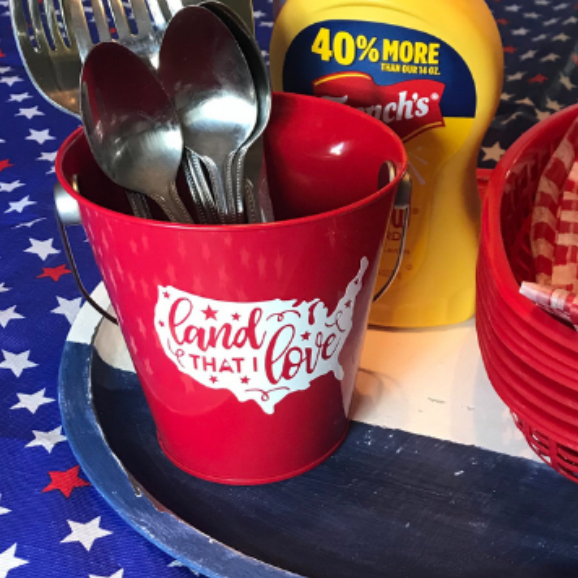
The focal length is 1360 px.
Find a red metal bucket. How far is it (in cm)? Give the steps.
Position in the image: (250, 296)
Edges: (192, 474), (315, 98)
Size in the image = √((315 − 192)² + (474 − 98)²) = 396 px
Real size ≈ 14.8 cm
Depth = focal length × real size / size in the image = 1360 × 14.8 / 396 = 50.8 cm
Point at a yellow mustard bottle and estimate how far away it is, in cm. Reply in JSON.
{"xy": [403, 78], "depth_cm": 57.2}
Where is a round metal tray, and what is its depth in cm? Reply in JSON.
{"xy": [442, 505], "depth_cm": 53.6}
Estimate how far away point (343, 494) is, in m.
0.538
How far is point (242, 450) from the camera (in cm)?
53.0
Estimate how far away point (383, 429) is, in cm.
56.8
